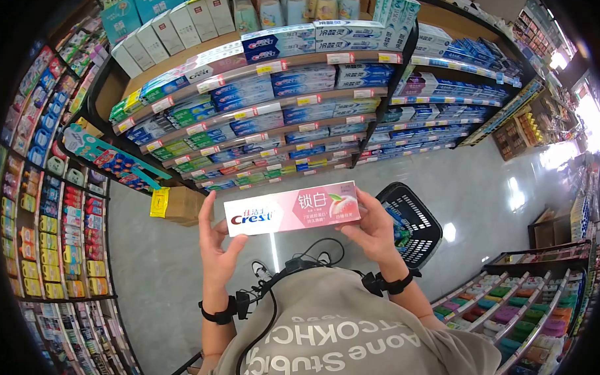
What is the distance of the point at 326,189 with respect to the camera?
284 mm

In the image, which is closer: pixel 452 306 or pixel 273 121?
pixel 273 121

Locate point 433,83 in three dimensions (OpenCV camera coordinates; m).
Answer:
(0.648, -0.520, 0.740)

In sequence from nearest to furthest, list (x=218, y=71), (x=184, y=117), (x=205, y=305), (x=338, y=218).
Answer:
(x=338, y=218), (x=205, y=305), (x=218, y=71), (x=184, y=117)

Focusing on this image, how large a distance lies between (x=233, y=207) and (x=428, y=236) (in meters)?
1.31

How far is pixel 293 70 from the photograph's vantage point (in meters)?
0.62

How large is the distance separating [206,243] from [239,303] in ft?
0.51

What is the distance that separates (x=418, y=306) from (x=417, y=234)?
44.92 inches

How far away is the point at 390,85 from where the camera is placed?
2.377ft

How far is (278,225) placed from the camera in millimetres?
293

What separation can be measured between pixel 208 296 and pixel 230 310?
0.214ft

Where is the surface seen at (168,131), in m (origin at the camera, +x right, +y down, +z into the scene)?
(-0.553, -0.239, 0.699)

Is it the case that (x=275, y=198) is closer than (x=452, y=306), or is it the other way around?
(x=275, y=198)

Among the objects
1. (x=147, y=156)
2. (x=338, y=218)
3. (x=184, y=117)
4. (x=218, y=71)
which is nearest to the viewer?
(x=338, y=218)

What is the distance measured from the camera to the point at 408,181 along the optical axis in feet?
5.34

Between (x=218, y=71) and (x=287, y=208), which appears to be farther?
(x=218, y=71)

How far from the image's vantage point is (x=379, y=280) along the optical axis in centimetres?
37.7

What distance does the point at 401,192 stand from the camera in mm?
1193

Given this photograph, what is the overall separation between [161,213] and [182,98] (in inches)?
35.53

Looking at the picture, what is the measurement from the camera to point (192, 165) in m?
1.04

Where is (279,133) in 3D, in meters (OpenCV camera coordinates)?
(-0.109, -0.277, 1.023)

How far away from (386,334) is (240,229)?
0.27 metres

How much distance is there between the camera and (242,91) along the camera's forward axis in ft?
2.11
